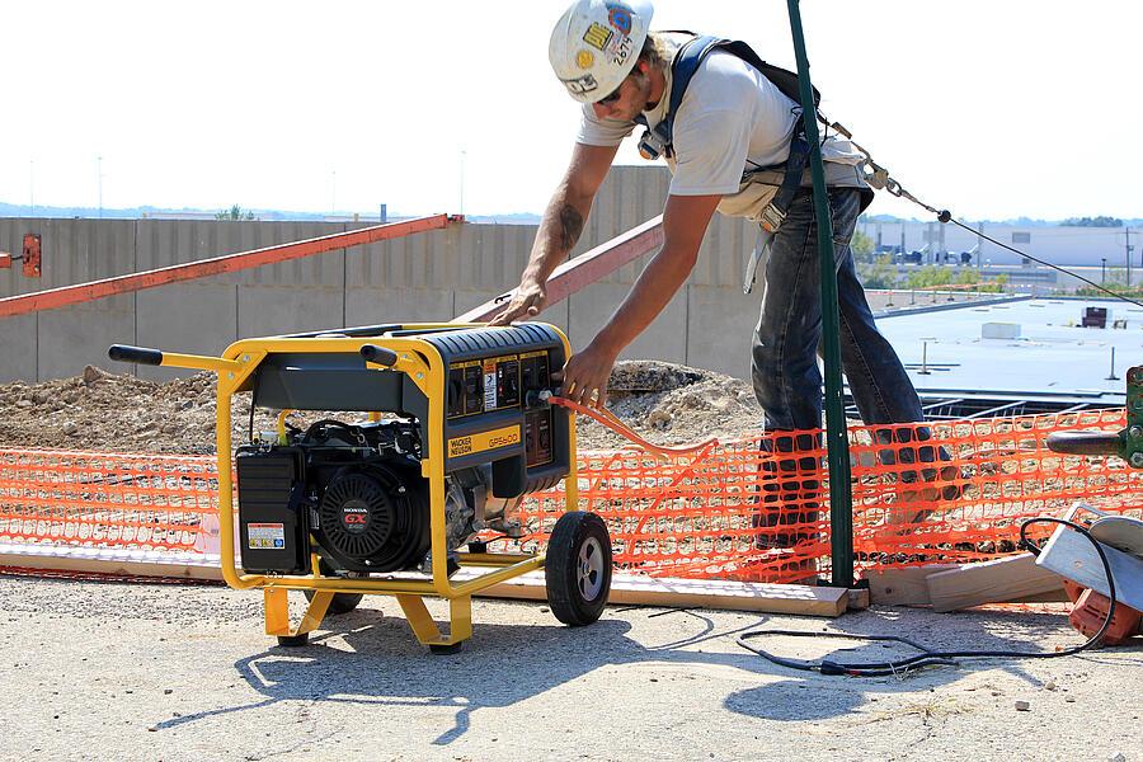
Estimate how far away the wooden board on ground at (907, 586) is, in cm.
494.9
